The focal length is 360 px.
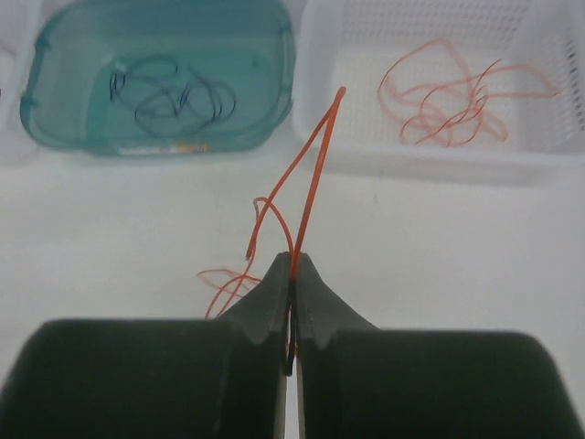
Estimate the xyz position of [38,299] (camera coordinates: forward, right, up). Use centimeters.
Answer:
(47.3, -34.5, -10.7)

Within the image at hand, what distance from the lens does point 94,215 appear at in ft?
1.681

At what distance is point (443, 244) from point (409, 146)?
15.1 centimetres

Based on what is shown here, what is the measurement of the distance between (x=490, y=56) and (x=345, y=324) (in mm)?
628

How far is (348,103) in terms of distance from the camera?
55.3 cm

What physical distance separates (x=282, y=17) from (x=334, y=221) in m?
0.299

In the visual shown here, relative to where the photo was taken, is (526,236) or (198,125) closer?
(526,236)

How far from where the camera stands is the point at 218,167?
532 mm

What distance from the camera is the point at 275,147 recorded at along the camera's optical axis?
0.540 m

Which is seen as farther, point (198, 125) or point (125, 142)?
point (198, 125)

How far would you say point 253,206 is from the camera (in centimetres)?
51.0

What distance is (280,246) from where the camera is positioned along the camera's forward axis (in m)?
0.489

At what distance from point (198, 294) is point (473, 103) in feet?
1.579

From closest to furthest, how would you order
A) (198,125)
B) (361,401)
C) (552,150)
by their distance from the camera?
(361,401) → (552,150) → (198,125)

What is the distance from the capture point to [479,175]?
505mm

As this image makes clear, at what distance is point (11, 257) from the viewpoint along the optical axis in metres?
0.494

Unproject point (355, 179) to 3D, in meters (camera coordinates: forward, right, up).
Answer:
(0.518, 0.080, 0.057)
